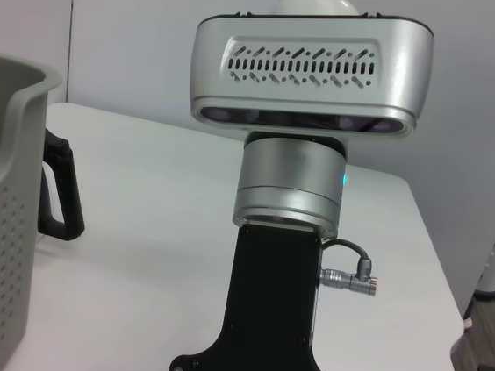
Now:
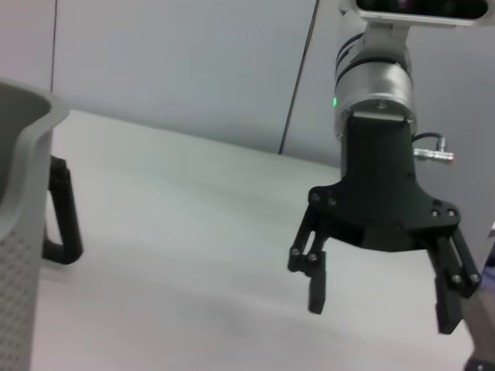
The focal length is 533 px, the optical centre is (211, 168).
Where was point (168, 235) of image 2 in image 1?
[170, 221]
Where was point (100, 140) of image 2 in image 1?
[111, 135]
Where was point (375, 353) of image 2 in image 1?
[363, 332]
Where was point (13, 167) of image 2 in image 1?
[4, 125]
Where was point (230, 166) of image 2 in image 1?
[236, 161]
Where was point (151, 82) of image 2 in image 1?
[162, 80]
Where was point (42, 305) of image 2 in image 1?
[43, 277]
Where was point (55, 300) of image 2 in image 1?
[56, 273]
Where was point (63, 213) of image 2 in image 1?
[65, 191]
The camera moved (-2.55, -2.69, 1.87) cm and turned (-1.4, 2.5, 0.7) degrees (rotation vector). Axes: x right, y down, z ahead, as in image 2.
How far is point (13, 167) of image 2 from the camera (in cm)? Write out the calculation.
In image 1: (4, 125)
Lens distortion: small
Corrected for the turn = (4, 125) rotated by (1.4, -2.5, -0.7) degrees = (-24, 114)
Shift in y = 114 - 167 = -53 px
Pixels from centre = 114 - 168 = -54 px
Depth = (focal length * move down - pixels from centre * move ahead) / shift = (533 * (-2.69) - (-54) * 1.87) / (-53) = (-1433.77 - (-100.98)) / (-53) = -1332.79 / (-53) = 25.1 cm
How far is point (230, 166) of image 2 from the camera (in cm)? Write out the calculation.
In image 1: (236, 161)
Lens distortion: small
Corrected for the turn = (236, 161) rotated by (1.4, -2.5, -0.7) degrees = (213, 148)
Shift in y = 148 - 166 = -18 px
Pixels from centre = 148 - 168 = -20 px
Depth = (focal length * move down - pixels from centre * move ahead) / shift = (533 * (-2.69) - (-20) * 1.87) / (-18) = (-1433.77 - (-37.4)) / (-18) = -1396.37 / (-18) = 77.6 cm
